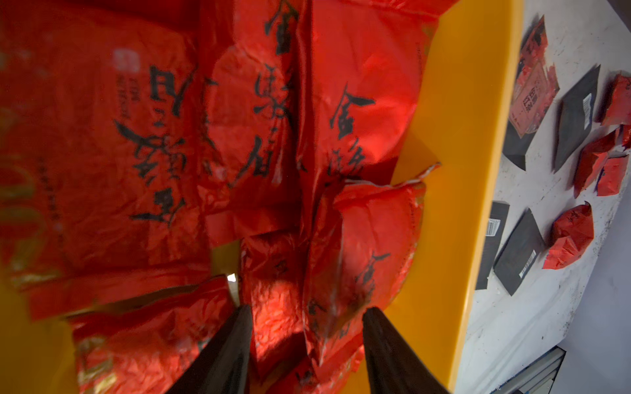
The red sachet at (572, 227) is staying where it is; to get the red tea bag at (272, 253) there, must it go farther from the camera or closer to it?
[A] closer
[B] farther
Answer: [B]
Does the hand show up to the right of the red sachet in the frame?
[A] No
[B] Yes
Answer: [A]
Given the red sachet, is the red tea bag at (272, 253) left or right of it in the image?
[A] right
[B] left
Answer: [B]
